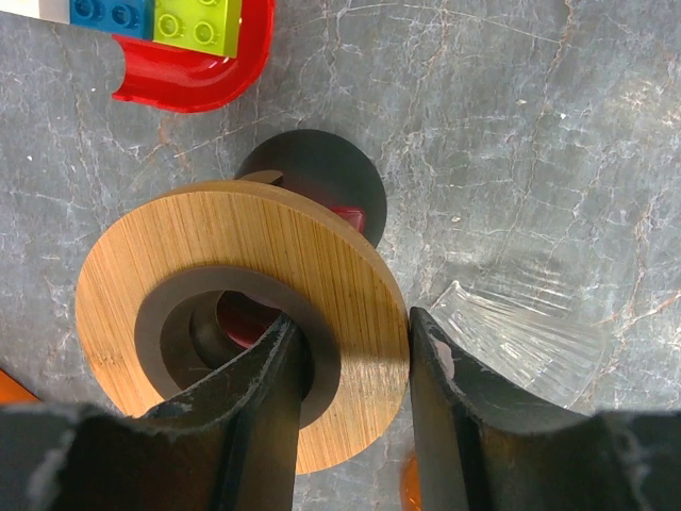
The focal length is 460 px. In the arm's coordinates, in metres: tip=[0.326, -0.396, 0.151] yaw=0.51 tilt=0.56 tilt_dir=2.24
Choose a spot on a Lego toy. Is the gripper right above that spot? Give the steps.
Lego toy: pixel (121, 23)
Where the gripper would land: (356, 314)
Offset right in the image ~ -0.108 m
Offset up in the image ~ 0.098 m
Image right, in the arm's axes = (cos(yaw), sin(yaw)) = (cos(0.51), sin(0.51)) = (0.873, 0.488)
Image up, in the arm's axes = (-sin(yaw), cos(yaw)) = (-0.488, 0.873)
Move = offset right * image right + offset up * image up = -0.108 * (0.873, 0.488) + 0.098 * (-0.488, 0.873) = (-0.142, 0.033) m
Target = tip + move = (0.326, -0.396) + (-0.142, 0.033) = (0.184, -0.363) m
Distance to move = sqrt((-0.142)**2 + 0.033**2) = 0.146 m
Lined up (within 0.02 m)? 0.146 >= 0.02, so no
